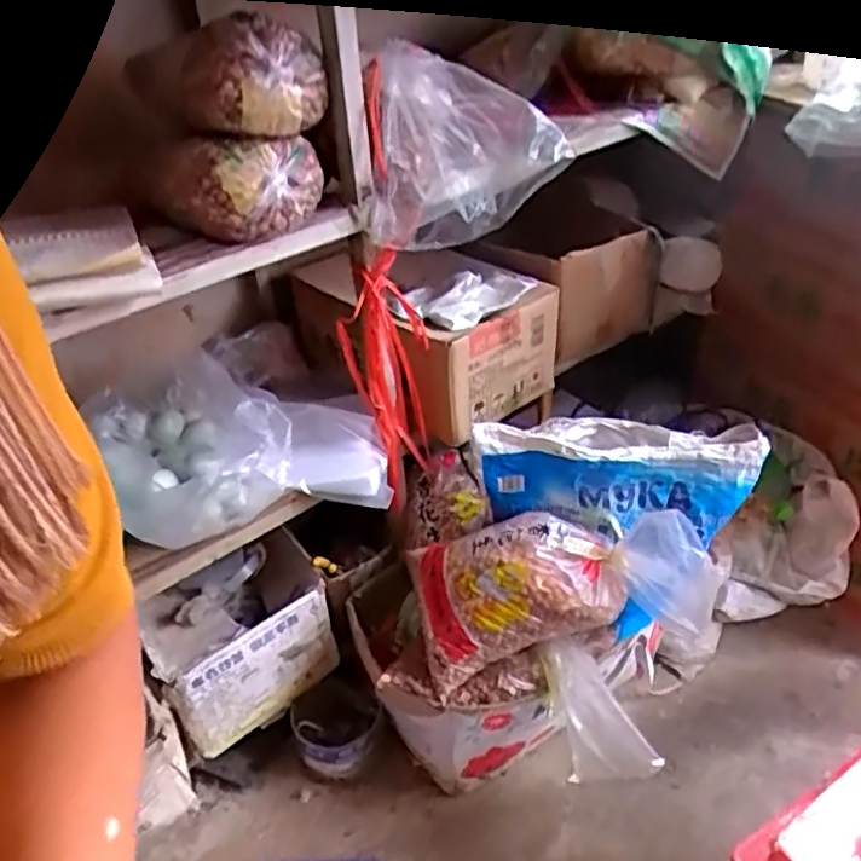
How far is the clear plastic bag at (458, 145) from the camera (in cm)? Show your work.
Edge pixels: (406, 40), (406, 249)
Real size ≈ 25.3 cm
Size in pixels = 249 - 40 = 209 px
Focal length ≈ 740 px
Distance from the camera = focal length · real size / size in pixels = 740 · 25.3 / 209 = 89.6 cm
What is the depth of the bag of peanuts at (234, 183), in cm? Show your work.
Edge pixels: (144, 185), (324, 184)
Real size ≈ 20.3 cm
Size in pixels = √((324 - 144)² + (185 - 184)²) = 180 px
Distance from the camera = focal length · real size / size in pixels = 740 · 20.3 / 180 = 83.5 cm
